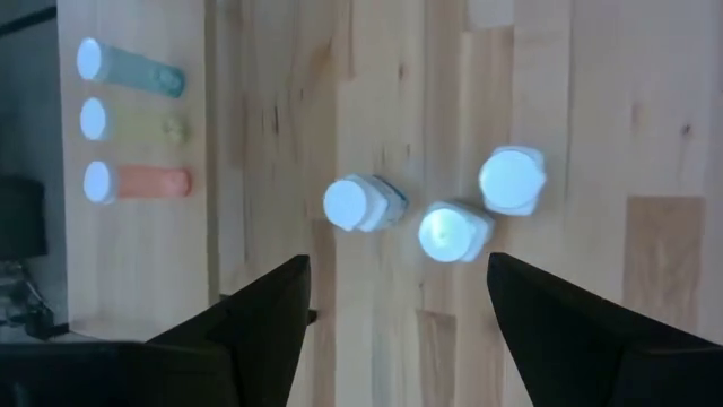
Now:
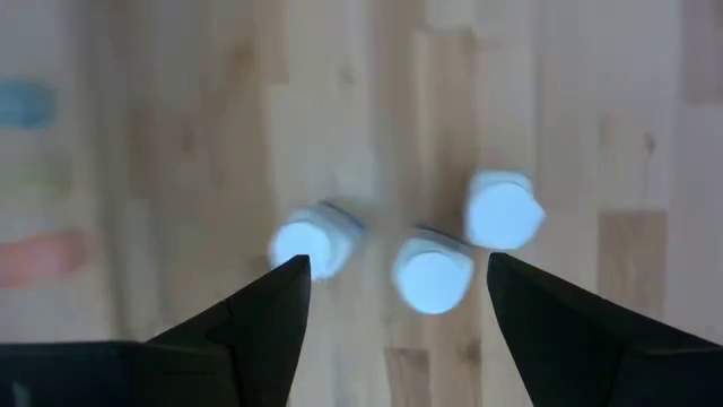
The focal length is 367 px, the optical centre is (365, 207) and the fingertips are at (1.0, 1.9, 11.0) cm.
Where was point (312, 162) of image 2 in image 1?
[368, 142]
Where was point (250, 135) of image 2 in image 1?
[322, 119]
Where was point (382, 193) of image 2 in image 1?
[424, 170]
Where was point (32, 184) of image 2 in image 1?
[161, 133]
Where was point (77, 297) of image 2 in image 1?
[186, 216]
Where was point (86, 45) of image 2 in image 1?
[208, 40]
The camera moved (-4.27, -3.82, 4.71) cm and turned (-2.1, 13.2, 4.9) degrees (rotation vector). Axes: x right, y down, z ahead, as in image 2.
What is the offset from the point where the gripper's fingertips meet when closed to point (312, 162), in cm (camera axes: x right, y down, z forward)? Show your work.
In image 1: (368, 142)
Lens distortion: small
With the camera's turn undone = (368, 142) rotated by (2.1, -13.2, -4.9) degrees = (275, 130)
Disparity in x = 275 − 312 = -37 px
Pixels from centre = 275 − 365 = -90 px
Depth = (focal length × move right − pixels from centre × move ahead) / disparity = (367 × (-4.27) − (-90) × 4.71) / (-37) = (-1567.09 − (-423.9)) / (-37) = -1143.19 / (-37) = 30.9 cm
Right of the camera = (x − centre x) × depth / focal length = (312 − 365) × 30.9 / 367 = -4.5 cm
Down from the camera = (y − centre y) × depth / focal length = (162 − 207) × 30.9 / 367 = -3.8 cm
Offset = (right, down, depth) − fingertips = (-4.5, -3.8, 30.9) − (1.0, 1.9, 11.0) = (-5.5, -5.7, 19.9) cm
Would the fingertips close on that exact spot? no
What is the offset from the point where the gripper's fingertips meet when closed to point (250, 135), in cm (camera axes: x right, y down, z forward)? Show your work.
In image 1: (322, 119)
Lens distortion: small
With the camera's turn undone = (322, 119) rotated by (2.1, -13.2, -4.9) degrees = (223, 107)
Disparity in y = 107 − 135 = -28 px
Pixels from centre = 107 − 207 = -100 px
Depth = (focal length × move down − pixels from centre × move ahead) / disparity = (367 × (-3.82) − (-100) × 4.71) / (-28) = (-1401.94 − (-471)) / (-28) = -930.94 / (-28) = 33.2 cm
Right of the camera = (x − centre x) × depth / focal length = (250 − 365) × 33.2 / 367 = -10.4 cm
Down from the camera = (y − centre y) × depth / focal length = (135 − 207) × 33.2 / 367 = -6.5 cm
Offset = (right, down, depth) − fingertips = (-10.4, -6.5, 33.2) − (1.0, 1.9, 11.0) = (-11.4, -8.4, 22.2) cm
Would the fingertips close on that exact spot? no
